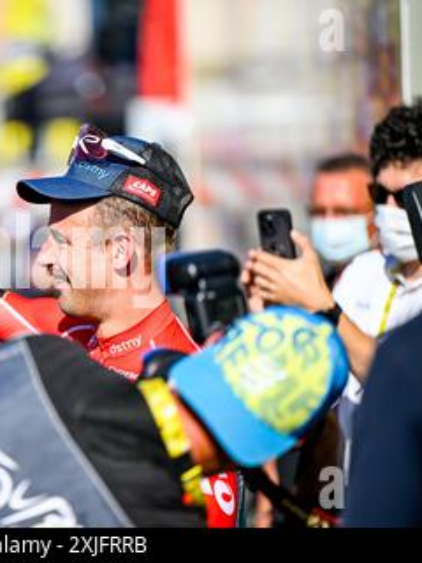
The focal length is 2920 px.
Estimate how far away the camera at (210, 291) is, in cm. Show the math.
Endpoints: (202, 249), (202, 344)
Actual span ≈ 17.6 cm
Apparent span = 344 − 249 = 95 px
Distance = focal length × actual span ÷ apparent span = 2920 × 17.6 ÷ 95 = 541.0 cm
